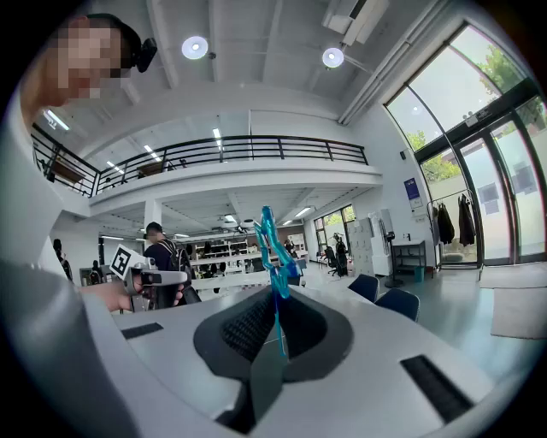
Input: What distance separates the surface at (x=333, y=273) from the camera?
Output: about 470.8 cm
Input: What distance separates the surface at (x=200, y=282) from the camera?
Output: about 216.1 cm
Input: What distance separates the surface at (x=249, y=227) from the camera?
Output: about 228.3 cm
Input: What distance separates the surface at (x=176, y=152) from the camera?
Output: about 236.0 cm
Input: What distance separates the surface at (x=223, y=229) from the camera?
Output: about 219.5 cm
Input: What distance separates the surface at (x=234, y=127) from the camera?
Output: about 441.9 cm
